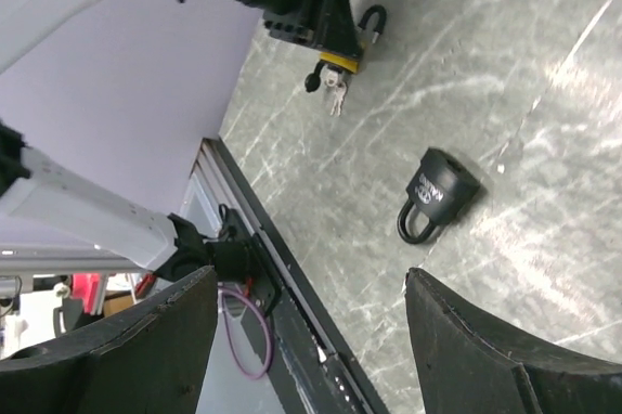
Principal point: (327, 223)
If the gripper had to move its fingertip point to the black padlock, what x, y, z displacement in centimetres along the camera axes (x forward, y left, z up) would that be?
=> (21.5, -10.4, 4.9)
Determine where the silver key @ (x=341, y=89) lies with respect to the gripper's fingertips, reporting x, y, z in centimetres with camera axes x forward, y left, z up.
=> (37.0, -2.4, 18.1)
